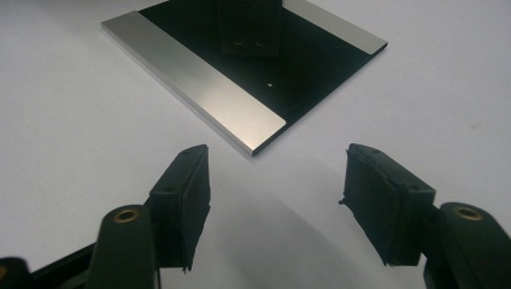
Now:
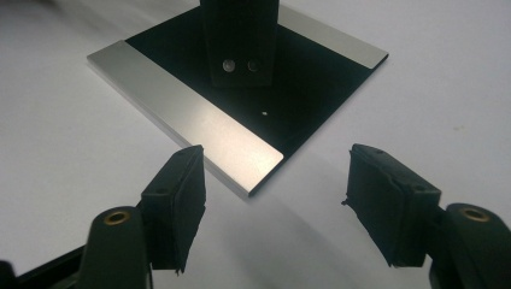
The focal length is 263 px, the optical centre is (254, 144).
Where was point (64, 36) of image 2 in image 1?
[78, 3]
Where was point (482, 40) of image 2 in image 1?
[472, 37]
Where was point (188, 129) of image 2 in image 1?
[199, 94]
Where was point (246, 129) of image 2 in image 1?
[253, 97]
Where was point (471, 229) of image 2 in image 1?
on the gripper
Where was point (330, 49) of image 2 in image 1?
[333, 34]
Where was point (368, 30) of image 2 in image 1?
[368, 20]
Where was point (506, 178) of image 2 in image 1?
out of view
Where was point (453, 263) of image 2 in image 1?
on the gripper
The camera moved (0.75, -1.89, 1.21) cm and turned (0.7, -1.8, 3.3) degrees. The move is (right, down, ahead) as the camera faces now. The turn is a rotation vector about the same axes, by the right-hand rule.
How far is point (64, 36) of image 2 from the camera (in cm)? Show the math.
Match in image 1: (78, 3)
Lens distortion: small
With the camera's turn undone = (78, 3) rotated by (-0.7, 1.8, -3.3) degrees = (83, 20)
Shift in x = 83 − 64 = 19 px
Pixels from centre = 83 − 254 = -171 px
Depth = (focal length × move right − pixels from centre × move ahead) ÷ shift = (263 × 0.75 − (-171) × 1.21) ÷ 19 = (197.25 − (-206.91)) ÷ 19 = 404.16 ÷ 19 = 21.3 cm
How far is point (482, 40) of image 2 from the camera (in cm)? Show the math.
Match in image 1: (472, 37)
Lens distortion: small
With the camera's turn undone = (472, 37) rotated by (-0.7, 1.8, -3.3) degrees = (478, 25)
Shift in y = 25 − 40 = -15 px
Pixels from centre = 25 − 144 = -119 px
Depth = (focal length × move down − pixels from centre × move ahead) ÷ shift = (263 × (-1.89) − (-119) × 1.21) ÷ (-15) = (-497.07 − (-143.99)) ÷ (-15) = -353.08 ÷ (-15) = 23.5 cm
